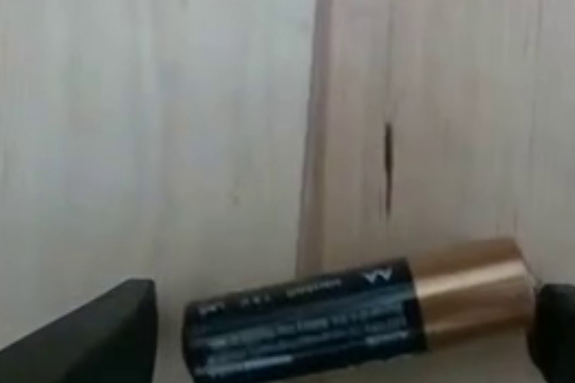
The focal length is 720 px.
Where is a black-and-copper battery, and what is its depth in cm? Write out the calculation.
Location: (406, 307)
Endpoints: (183, 353), (532, 278)
Span in the image = √((532 − 183)² + (353 − 278)²) = 357 px
Physical span ≈ 4.9 cm
Distance from the camera = focal length × physical span ÷ span in the image = 720 × 4.9 ÷ 357 = 9.9 cm
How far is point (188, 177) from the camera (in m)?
0.106
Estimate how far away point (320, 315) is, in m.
0.097
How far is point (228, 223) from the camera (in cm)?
10.6
